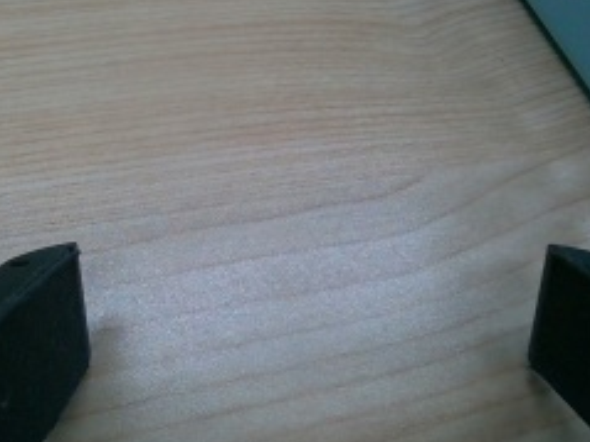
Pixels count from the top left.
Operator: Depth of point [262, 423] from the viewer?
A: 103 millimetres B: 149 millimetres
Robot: A: 103 millimetres
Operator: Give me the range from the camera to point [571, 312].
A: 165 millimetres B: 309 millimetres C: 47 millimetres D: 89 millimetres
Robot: D: 89 millimetres
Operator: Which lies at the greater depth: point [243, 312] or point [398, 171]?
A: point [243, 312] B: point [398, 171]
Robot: B: point [398, 171]
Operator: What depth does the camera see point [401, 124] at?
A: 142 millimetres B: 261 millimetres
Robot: A: 142 millimetres
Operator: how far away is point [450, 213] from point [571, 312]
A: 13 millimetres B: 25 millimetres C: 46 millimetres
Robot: C: 46 millimetres
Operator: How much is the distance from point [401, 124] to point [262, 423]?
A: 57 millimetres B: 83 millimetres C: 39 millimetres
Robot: B: 83 millimetres
